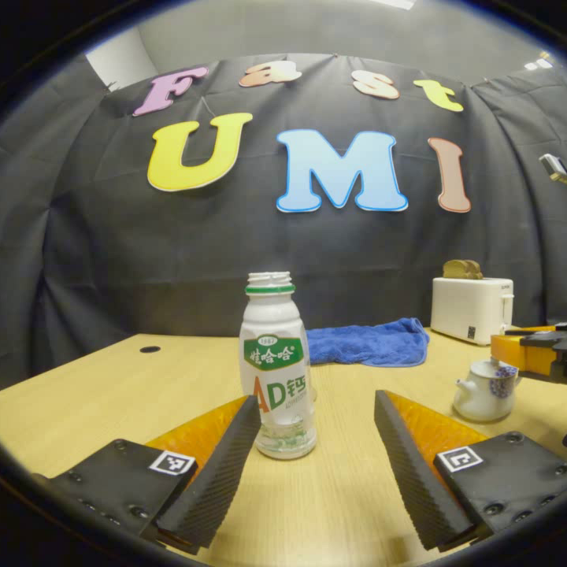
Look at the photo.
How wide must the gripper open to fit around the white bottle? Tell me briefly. My estimate is 5.7 centimetres.
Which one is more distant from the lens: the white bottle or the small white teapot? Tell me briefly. I think the small white teapot.
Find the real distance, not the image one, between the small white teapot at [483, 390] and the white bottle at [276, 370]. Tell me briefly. I'd say 24.2 centimetres.
